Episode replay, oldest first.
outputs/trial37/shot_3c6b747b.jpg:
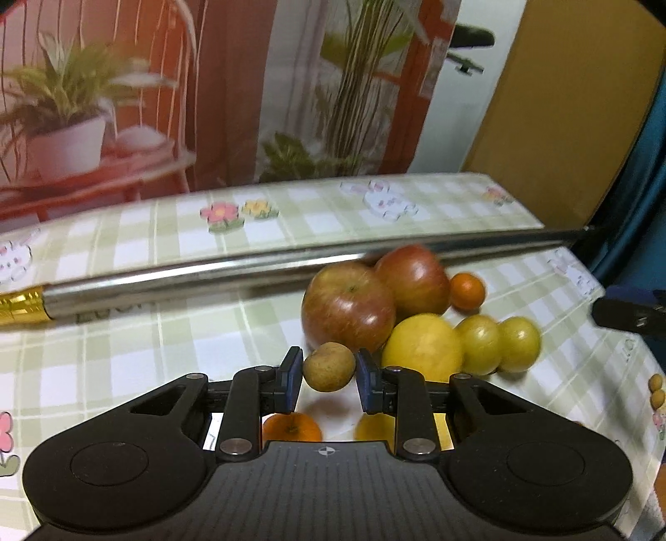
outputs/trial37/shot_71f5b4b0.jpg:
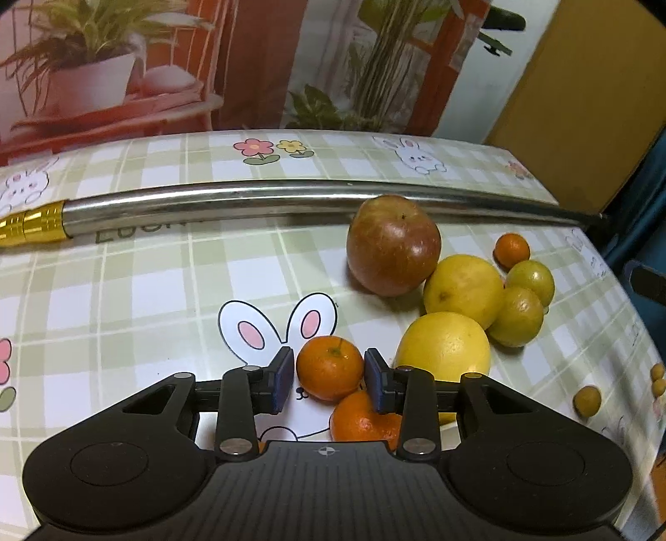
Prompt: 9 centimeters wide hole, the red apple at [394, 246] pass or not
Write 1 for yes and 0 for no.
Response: 1

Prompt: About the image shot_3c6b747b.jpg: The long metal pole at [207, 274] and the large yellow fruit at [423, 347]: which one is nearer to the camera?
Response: the large yellow fruit

